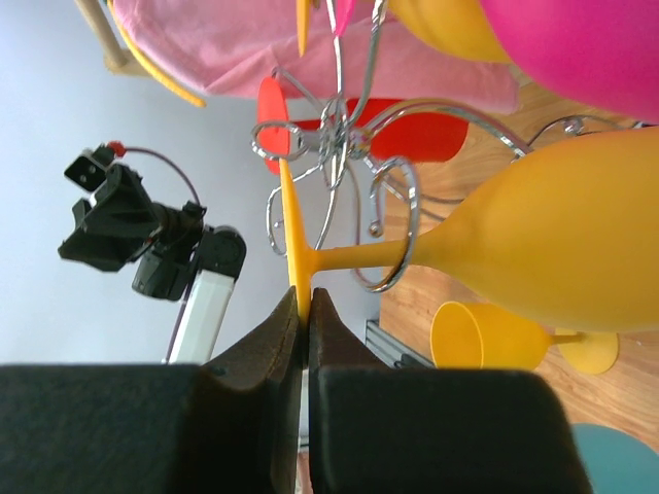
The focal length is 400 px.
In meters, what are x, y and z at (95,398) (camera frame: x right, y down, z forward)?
(-0.019, 0.013, 0.033)

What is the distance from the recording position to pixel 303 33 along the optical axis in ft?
0.81

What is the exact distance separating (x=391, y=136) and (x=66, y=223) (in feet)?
2.48

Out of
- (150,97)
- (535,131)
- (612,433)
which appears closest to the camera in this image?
(612,433)

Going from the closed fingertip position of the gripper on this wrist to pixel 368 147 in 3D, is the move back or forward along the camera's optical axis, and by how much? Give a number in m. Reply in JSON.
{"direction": "forward", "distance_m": 0.097}

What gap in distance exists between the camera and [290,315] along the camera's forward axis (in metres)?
0.11

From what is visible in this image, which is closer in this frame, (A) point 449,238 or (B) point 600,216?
(B) point 600,216

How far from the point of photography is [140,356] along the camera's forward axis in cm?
87.7

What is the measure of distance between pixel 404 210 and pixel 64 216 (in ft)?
2.30

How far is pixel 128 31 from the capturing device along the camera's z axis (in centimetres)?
31.1

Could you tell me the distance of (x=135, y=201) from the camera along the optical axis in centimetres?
46.5

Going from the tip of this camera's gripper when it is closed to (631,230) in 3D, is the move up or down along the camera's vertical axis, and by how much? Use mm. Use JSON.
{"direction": "up", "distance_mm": 24}

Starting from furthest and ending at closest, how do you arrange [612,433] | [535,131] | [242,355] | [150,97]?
[150,97]
[535,131]
[612,433]
[242,355]

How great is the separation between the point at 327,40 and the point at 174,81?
13.4 cm

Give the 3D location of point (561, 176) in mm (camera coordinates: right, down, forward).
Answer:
(79, -23, 133)

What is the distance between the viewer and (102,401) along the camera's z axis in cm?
3.3

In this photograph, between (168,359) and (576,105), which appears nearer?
(576,105)

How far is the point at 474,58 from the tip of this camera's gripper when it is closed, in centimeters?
19.8

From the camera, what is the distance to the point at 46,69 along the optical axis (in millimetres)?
782

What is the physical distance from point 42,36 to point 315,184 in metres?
0.62

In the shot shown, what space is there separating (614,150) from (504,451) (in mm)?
137

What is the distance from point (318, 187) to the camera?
95.9 cm

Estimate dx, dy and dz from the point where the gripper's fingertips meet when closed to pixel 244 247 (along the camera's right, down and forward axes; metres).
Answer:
(-0.110, -0.015, 0.421)

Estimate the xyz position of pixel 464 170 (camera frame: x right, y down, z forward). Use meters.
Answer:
(0.222, -0.119, 0.642)

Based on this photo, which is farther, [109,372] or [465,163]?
[465,163]

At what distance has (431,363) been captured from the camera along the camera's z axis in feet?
2.36

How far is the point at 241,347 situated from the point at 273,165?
0.827 ft
